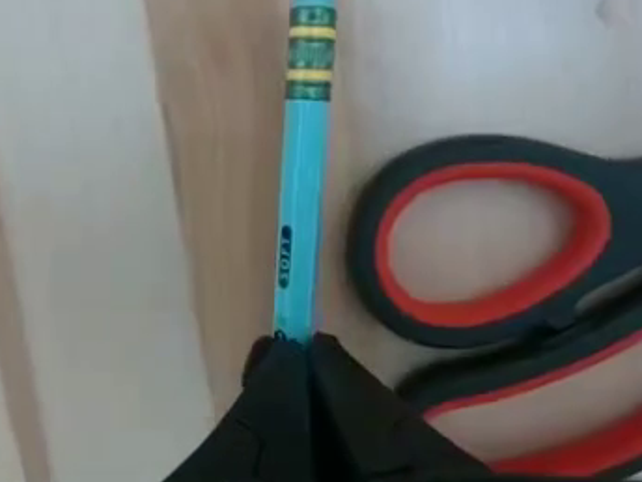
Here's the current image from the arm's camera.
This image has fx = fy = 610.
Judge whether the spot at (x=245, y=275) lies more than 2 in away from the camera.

yes

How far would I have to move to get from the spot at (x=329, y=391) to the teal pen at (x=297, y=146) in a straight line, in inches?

I get 1.6 in.

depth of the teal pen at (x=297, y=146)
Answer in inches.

4.0 in.

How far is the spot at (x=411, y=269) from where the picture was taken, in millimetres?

Depth: 123 mm.

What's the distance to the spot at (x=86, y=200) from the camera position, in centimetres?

Roughly 11.6 cm.

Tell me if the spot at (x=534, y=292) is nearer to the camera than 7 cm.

no

